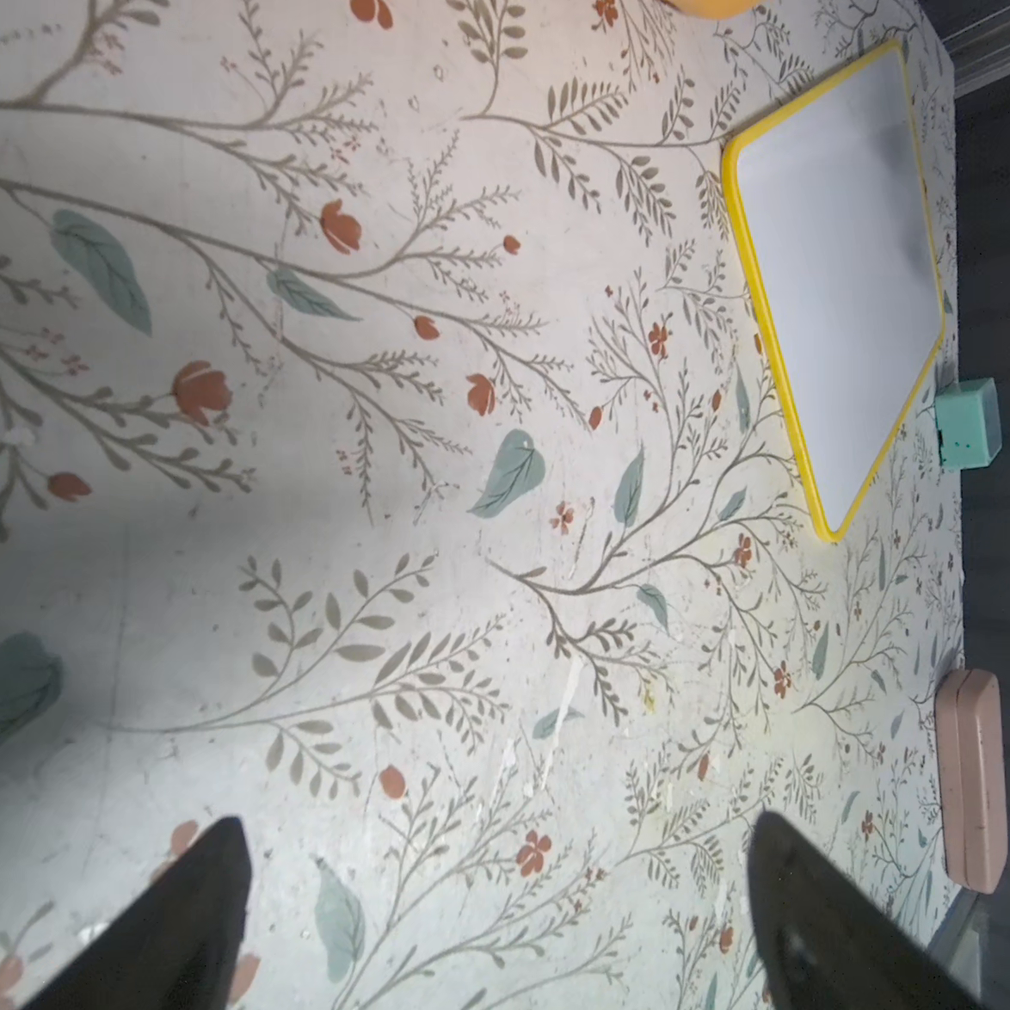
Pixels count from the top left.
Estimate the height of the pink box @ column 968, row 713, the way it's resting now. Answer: 3.2 centimetres
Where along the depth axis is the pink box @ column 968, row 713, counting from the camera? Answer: 45.9 centimetres
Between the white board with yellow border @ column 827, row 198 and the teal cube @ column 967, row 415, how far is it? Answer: 24.9 centimetres
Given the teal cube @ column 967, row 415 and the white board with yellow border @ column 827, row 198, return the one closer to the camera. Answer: the white board with yellow border
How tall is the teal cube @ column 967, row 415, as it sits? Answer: 3.2 centimetres
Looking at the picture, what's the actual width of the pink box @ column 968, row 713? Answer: 5.2 centimetres
